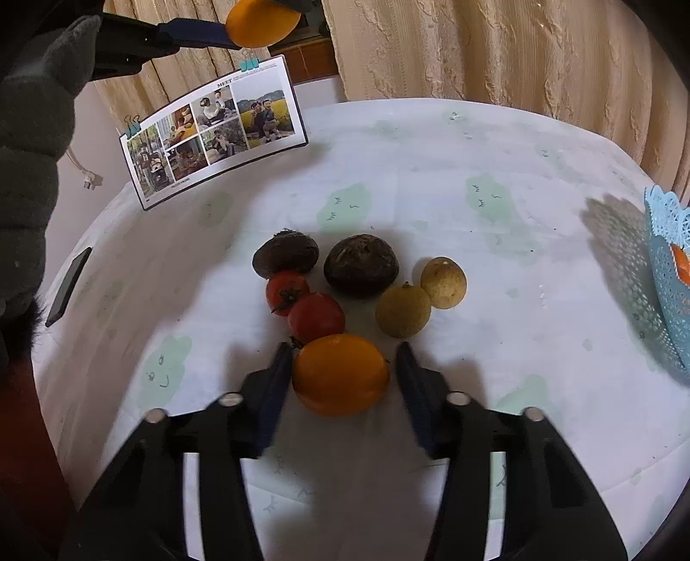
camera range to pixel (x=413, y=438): 10.0 cm
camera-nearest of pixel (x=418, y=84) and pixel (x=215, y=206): Pixel (x=215, y=206)
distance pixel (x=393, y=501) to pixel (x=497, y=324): 10.3 cm
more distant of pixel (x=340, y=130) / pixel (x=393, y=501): Pixel (x=340, y=130)
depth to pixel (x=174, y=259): 22.2 cm
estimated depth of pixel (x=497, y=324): 12.4 cm
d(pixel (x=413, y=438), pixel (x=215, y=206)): 29.3 cm
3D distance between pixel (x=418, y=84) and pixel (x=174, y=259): 57.4 cm
